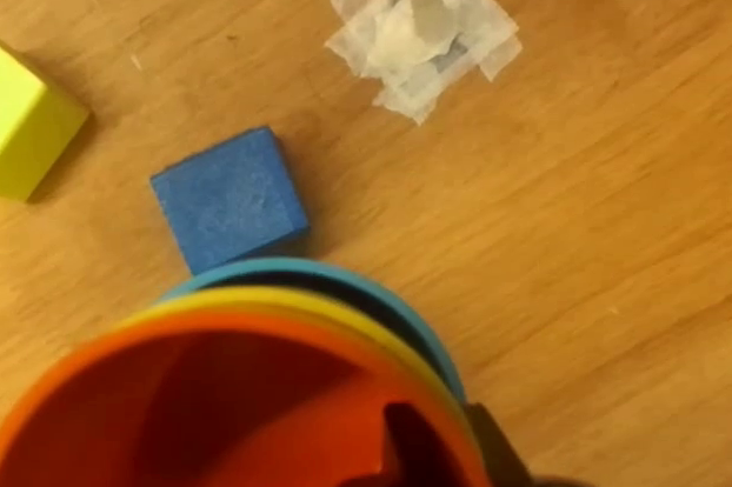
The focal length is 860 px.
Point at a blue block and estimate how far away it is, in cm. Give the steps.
Location: (231, 205)
Edge pixels: (171, 227), (288, 177)
Size in the image = sqrt((288 - 171)^2 + (227 - 177)^2) = 127 px
Physical size: about 3.3 cm
Distance from the camera = focal length * physical size / size in the image = 860 * 3.3 / 127 = 22.3 cm
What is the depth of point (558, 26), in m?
0.237
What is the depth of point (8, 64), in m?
0.221
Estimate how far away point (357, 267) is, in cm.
25.2
